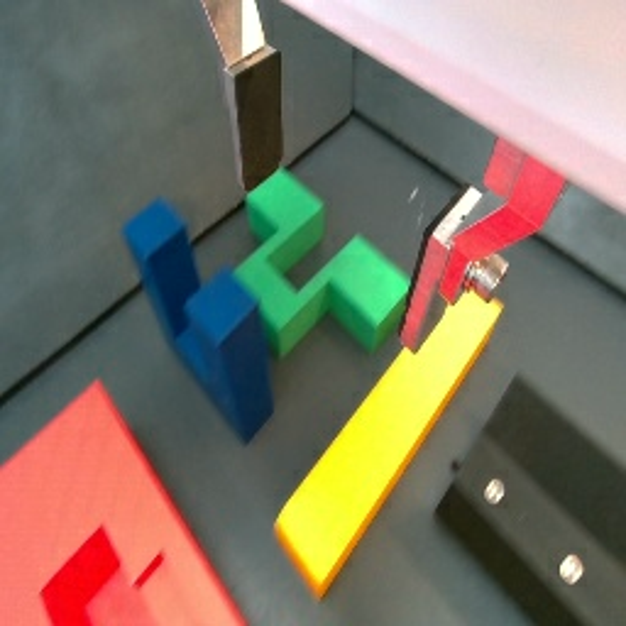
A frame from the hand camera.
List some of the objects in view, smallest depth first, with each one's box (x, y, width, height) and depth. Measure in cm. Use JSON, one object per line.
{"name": "red board", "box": [0, 381, 245, 245], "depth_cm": 20.0}
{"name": "blue U-shaped block", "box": [125, 201, 149, 242], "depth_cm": 20.3}
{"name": "yellow block", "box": [274, 293, 227, 304], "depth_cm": 21.8}
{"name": "green block", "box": [235, 171, 173, 186], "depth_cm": 30.5}

